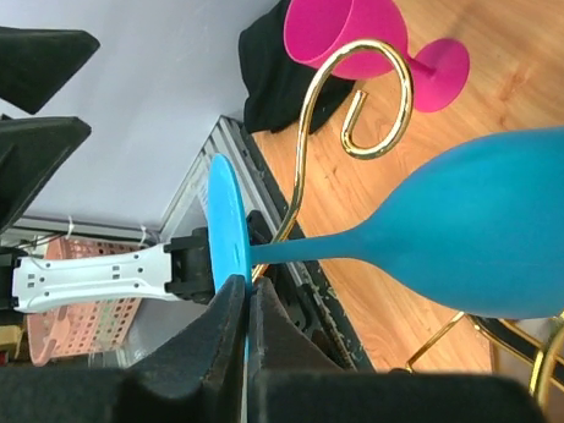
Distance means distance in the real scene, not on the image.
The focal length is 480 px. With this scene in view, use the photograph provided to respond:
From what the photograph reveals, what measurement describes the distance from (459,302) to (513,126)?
0.958 feet

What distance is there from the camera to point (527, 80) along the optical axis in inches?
16.36

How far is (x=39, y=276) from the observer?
548 mm

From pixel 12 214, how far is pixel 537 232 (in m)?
0.253

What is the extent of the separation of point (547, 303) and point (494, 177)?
0.051 metres

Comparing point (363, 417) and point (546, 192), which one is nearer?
point (363, 417)

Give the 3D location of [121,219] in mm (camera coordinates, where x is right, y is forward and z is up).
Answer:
(-309, 909, -16)

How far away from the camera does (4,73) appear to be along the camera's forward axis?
28.4cm

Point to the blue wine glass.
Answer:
(532, 230)

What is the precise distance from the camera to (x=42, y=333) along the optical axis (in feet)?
2.964

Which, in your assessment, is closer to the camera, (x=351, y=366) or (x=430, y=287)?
(x=430, y=287)

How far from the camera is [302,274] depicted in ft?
2.002

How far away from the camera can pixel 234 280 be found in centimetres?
13.7

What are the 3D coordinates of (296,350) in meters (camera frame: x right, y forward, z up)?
(0.003, 0.087, -0.026)

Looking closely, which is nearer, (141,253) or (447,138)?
(447,138)

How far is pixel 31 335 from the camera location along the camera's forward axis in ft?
3.009

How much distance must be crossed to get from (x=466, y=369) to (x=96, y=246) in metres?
0.702

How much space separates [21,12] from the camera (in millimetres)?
588
